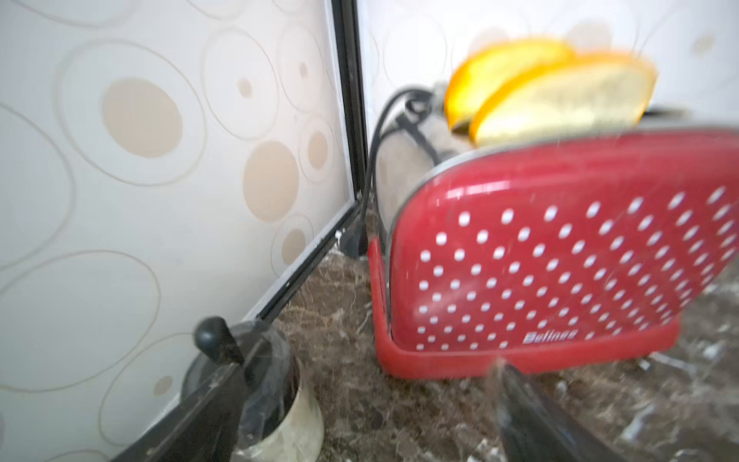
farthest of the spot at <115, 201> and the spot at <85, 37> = The spot at <115, 201>
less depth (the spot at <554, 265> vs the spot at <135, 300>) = The spot at <554, 265>
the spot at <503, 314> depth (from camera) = 191 mm
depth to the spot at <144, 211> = 231 mm
